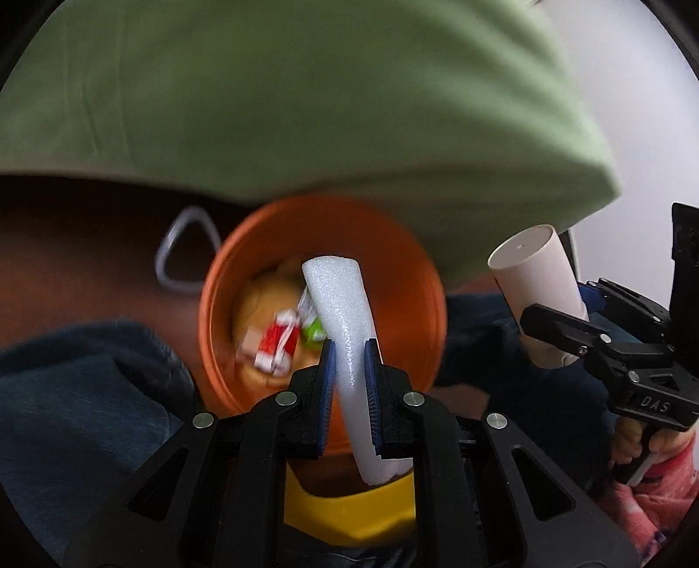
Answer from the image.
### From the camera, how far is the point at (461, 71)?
Around 10.5cm.

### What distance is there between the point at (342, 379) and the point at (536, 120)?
Around 19.5cm.

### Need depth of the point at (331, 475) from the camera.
Around 41.1cm.

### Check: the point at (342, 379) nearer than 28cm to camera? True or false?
True.

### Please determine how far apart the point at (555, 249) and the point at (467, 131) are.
Around 8.9cm.

